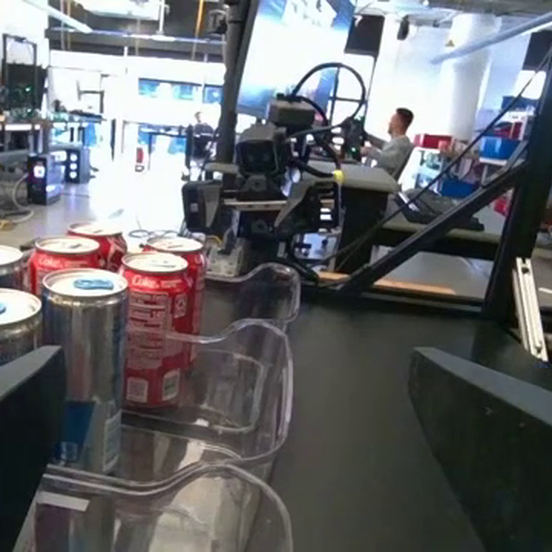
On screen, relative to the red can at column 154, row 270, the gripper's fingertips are lower.
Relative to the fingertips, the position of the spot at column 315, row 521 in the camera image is lower.
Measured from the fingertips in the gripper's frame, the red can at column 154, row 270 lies 5 cm left, 7 cm down and 28 cm forward.
